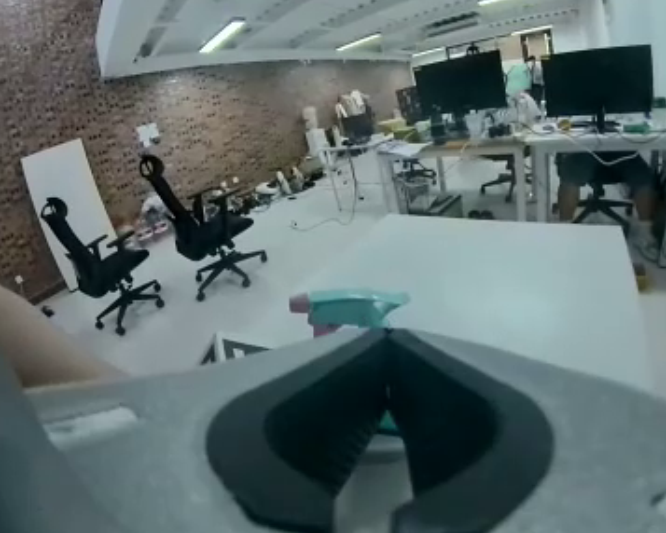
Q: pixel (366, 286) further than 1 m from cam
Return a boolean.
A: false
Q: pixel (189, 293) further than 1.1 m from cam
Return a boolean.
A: true
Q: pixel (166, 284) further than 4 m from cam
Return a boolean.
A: false
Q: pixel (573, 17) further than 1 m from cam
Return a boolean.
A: true
